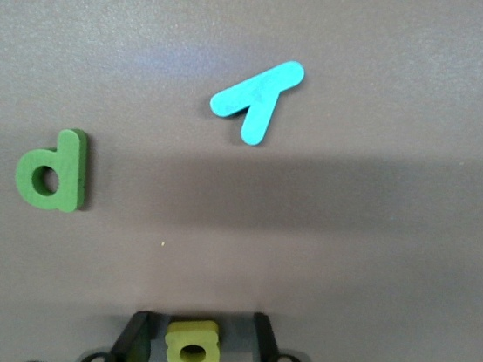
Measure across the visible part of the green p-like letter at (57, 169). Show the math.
Real span ≈ 2.6 cm
Opposite edges: (17, 167), (86, 171)
Apparent span = √((86 − 17)² + (171 − 167)²) = 69 px
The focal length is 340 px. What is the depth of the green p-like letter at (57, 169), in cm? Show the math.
Depth = focal length × real span / apparent span = 340 × 2.6 / 69 = 12.8 cm
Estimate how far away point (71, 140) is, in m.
0.126
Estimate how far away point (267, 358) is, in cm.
12.1
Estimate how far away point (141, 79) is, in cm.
12.7
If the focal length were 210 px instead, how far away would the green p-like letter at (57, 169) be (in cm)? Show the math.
Depth = focal length × real span / apparent span = 210 × 2.6 / 69 = 7.9 cm
